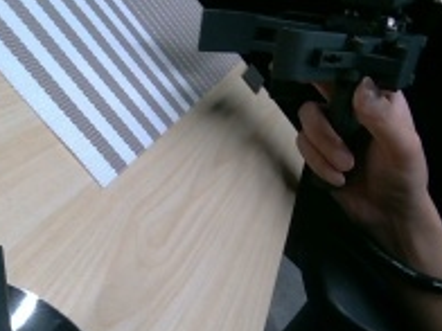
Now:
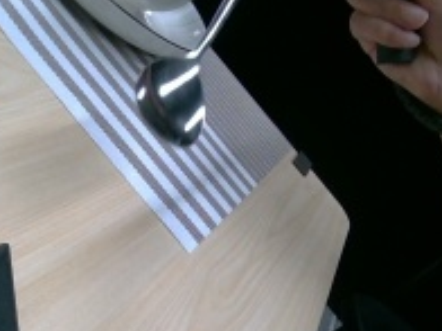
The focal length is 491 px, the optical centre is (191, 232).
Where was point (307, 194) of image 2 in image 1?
[259, 115]
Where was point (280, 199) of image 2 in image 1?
[228, 118]
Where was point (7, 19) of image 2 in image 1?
out of view
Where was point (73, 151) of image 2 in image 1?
out of view
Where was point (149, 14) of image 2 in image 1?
out of view
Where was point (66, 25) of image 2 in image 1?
out of view
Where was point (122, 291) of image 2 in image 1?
out of view
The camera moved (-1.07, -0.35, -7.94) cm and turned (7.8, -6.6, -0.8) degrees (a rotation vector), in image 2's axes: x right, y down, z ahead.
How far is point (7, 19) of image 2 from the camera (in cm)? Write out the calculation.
In image 1: out of view, so can't triangulate
Estimated depth ~ 28.5 cm
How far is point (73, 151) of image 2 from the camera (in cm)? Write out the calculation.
In image 1: out of view, so can't triangulate
Estimated depth ~ 25.7 cm
